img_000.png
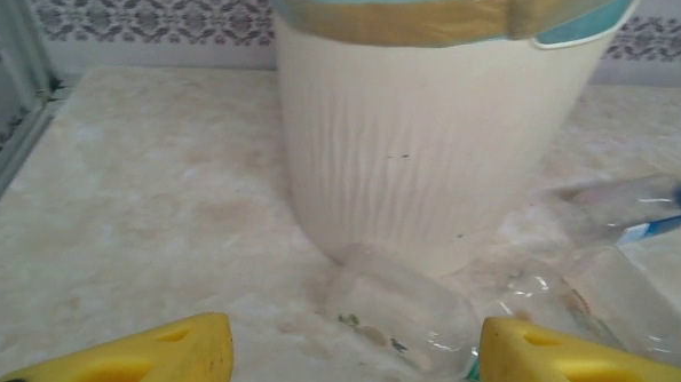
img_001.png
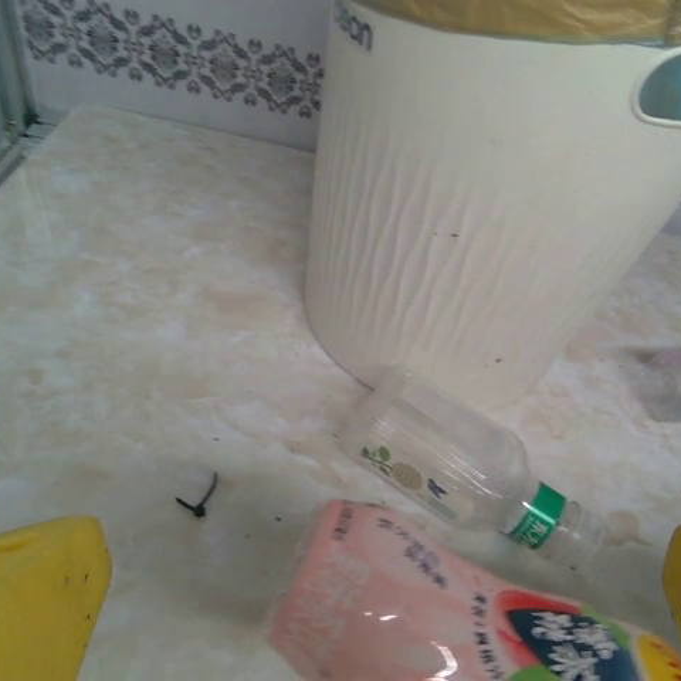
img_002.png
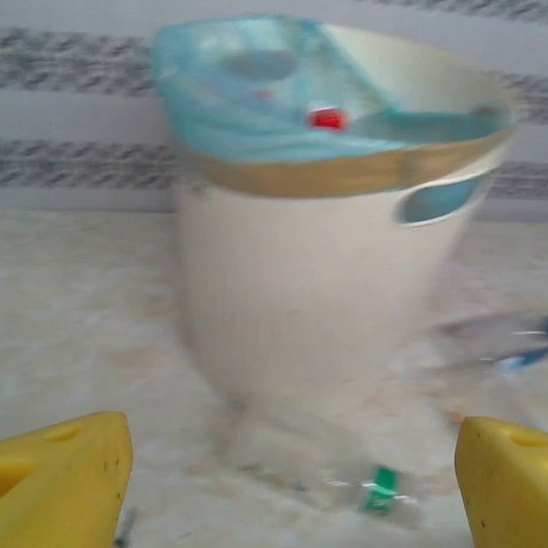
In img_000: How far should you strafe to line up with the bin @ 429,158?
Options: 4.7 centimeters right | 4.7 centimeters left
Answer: 4.7 centimeters right
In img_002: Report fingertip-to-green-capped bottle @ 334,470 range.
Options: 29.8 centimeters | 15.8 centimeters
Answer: 29.8 centimeters
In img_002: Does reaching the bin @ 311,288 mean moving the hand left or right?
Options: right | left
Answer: right
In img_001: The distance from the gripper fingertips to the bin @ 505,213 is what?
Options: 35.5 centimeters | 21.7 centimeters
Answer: 21.7 centimeters
